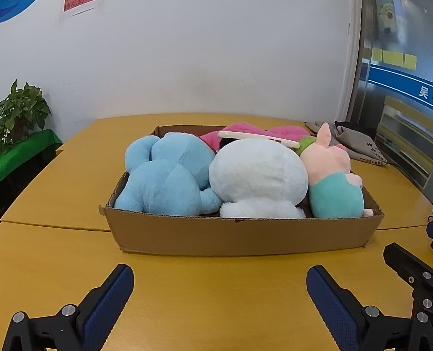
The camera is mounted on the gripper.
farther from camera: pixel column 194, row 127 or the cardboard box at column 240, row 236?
Pixel column 194, row 127

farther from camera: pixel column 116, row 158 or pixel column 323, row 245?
Pixel column 116, row 158

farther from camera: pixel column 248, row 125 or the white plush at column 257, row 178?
Pixel column 248, row 125

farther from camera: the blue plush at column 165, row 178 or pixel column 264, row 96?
Pixel column 264, row 96

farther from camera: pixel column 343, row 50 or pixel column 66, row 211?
Pixel column 343, row 50

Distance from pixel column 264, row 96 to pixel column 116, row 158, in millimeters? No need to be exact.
749 mm

